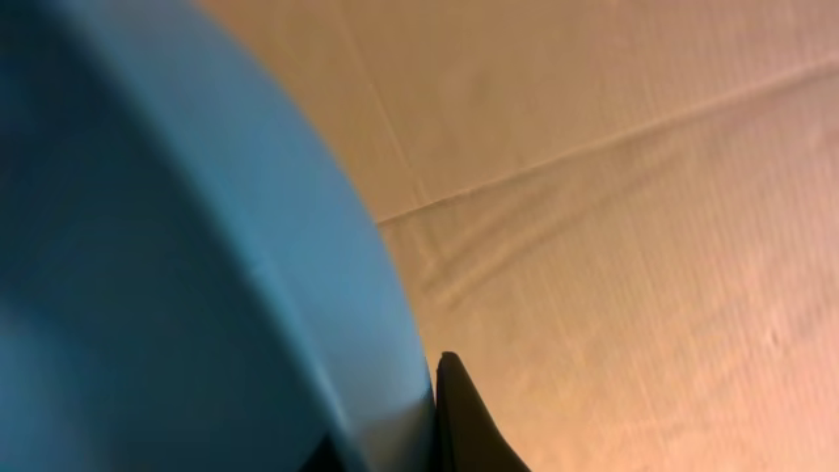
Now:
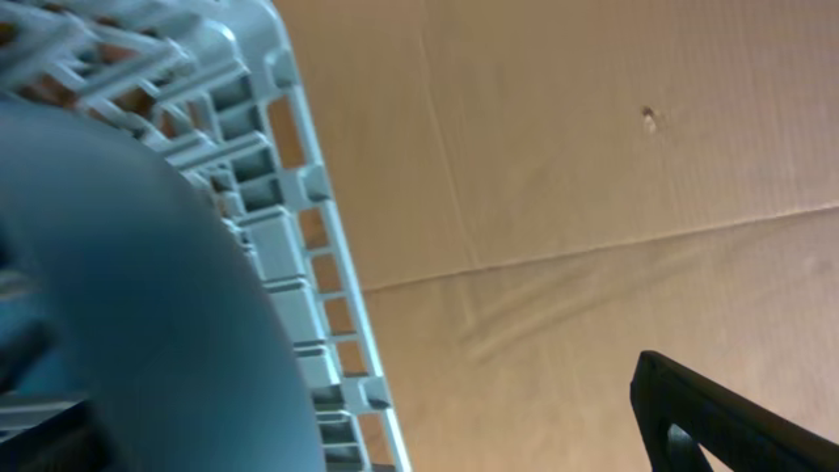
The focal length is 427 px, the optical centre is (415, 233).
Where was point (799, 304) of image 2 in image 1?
[802, 189]
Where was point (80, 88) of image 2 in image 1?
out of view
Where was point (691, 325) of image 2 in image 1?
[678, 233]
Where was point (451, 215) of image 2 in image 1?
[388, 147]
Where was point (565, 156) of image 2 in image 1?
[508, 51]
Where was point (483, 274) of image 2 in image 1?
[435, 211]
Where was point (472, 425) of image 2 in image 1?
hidden
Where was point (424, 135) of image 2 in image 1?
[337, 54]
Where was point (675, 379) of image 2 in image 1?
on the gripper
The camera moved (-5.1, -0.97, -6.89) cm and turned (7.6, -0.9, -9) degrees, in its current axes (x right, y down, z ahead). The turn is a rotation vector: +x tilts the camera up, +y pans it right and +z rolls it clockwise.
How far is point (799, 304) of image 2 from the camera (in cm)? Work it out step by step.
Same point in image 1: (802, 189)
Lens distortion: small
Corrected for the turn = (802, 189) rotated by (-7.6, 0.9, 9) degrees = (814, 308)
Disparity in x = 814 − 799 = 15 px
Pixels from centre = 814 − 415 = 399 px
Depth = (focal length × move right − pixels from centre × move ahead) ÷ disparity = (427 × (-5.1) − 399 × (-6.89)) ÷ 15 = (-2177.7 − (-2749.11)) ÷ 15 = 571.41 ÷ 15 = 38.1 cm
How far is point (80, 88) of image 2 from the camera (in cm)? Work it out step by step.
Same point in image 1: out of view, so can't triangulate
Depth ≈ 25.6 cm
